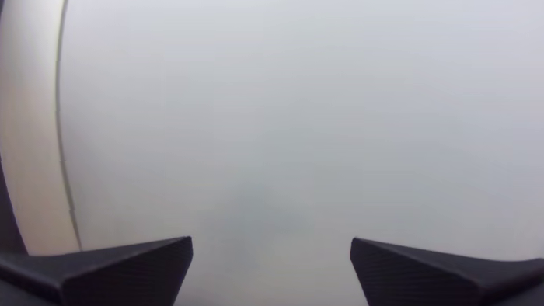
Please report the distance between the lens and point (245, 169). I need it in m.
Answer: 0.485m.
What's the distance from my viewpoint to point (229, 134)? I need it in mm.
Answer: 474mm.
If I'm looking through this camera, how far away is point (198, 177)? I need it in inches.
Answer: 19.9in.
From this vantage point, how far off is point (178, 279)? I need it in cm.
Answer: 8.9cm.
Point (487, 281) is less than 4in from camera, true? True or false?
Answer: True.
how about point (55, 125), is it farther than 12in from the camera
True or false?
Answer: True.
